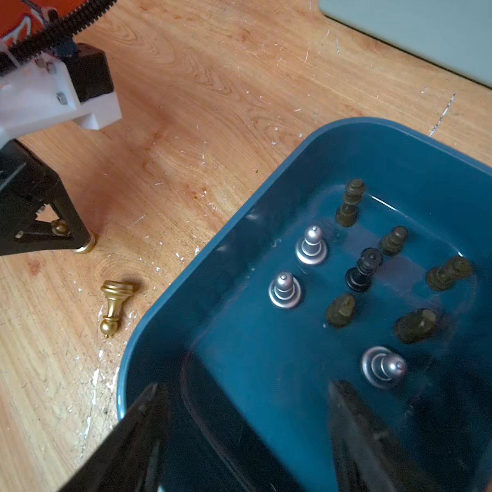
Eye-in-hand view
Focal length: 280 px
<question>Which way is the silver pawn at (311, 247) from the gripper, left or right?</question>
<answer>right</answer>
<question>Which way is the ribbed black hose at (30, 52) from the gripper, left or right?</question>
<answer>left</answer>
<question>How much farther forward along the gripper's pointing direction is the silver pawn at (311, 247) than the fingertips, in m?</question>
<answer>0.132</answer>
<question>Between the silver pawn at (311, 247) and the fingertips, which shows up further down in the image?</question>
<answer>the fingertips</answer>
